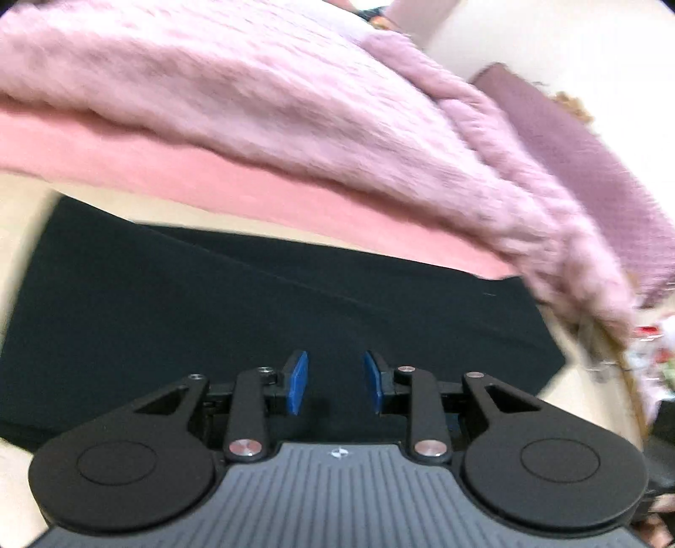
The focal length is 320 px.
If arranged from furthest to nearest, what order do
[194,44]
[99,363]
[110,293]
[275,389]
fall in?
[194,44] → [110,293] → [99,363] → [275,389]

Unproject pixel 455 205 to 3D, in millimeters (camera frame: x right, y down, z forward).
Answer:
(178, -115, 442)

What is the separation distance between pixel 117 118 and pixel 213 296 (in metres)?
0.24

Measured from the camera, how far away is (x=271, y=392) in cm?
9.6

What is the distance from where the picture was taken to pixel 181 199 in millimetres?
278

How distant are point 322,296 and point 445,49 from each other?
7.669 ft

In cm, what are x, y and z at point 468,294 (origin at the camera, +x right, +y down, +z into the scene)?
(17.8, 1.7, 40.3)

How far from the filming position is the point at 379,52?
1.30 metres

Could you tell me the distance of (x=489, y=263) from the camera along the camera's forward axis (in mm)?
522

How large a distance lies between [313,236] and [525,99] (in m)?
2.05

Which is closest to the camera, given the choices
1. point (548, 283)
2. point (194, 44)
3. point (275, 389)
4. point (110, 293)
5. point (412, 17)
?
point (275, 389)

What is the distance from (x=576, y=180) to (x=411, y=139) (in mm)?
1409

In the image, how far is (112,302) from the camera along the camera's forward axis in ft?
0.55

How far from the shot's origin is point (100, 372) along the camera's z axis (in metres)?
0.14

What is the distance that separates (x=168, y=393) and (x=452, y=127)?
3.776 ft

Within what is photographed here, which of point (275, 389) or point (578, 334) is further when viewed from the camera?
point (578, 334)

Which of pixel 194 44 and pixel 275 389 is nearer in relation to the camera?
pixel 275 389

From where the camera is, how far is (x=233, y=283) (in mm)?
234

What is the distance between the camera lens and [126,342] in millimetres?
163

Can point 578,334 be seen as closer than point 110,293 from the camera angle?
No

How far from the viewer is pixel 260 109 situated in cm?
29.8

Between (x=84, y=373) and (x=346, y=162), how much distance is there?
335 millimetres

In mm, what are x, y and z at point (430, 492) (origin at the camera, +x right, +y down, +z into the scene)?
(17, 39, 47)
